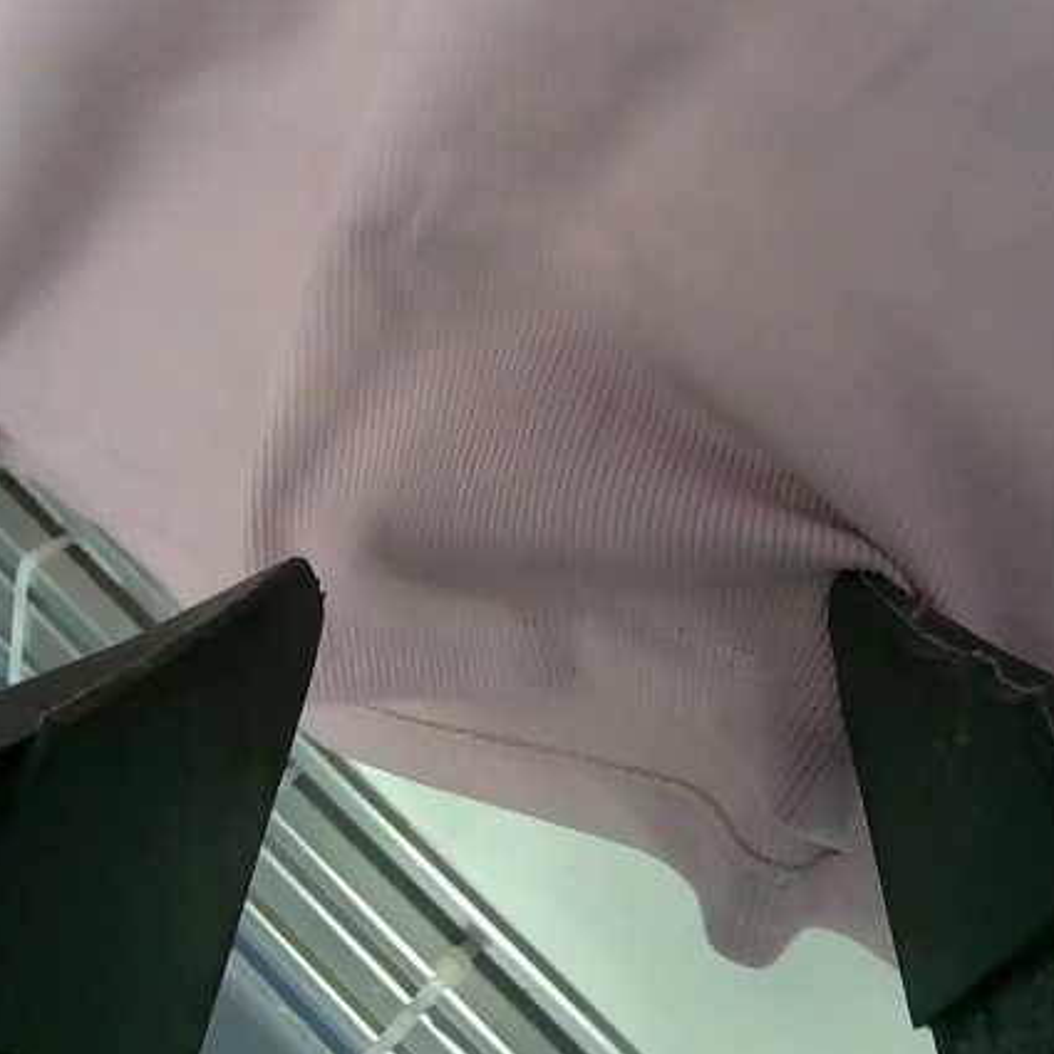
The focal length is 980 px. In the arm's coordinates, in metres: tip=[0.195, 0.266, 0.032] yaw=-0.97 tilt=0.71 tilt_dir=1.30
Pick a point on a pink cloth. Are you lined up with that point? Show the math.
Pink cloth: pixel (591, 259)
Going straight down, the gripper lands at: (595, 575)
Gap right in the image ≈ -0.005 m
Gap up in the image ≈ 0.048 m
Image right, in the arm's axes = (cos(yaw), sin(yaw)) = (cos(-0.97), sin(-0.97)) = (0.565, -0.825)
Image up, in the arm's axes = (-sin(yaw), cos(yaw)) = (0.825, 0.565)
Move = gap right * image right + gap up * image up = -0.005 * (0.565, -0.825) + 0.048 * (0.825, 0.565) = (0.037, 0.031) m
New position = tip + move = (0.195, 0.266) + (0.037, 0.031) = (0.232, 0.297) m
Distance to move = sqrt(0.037^2 + 0.031^2) = 0.048 m
Lined up (within 0.02 m)? 0.048 >= 0.02, so no
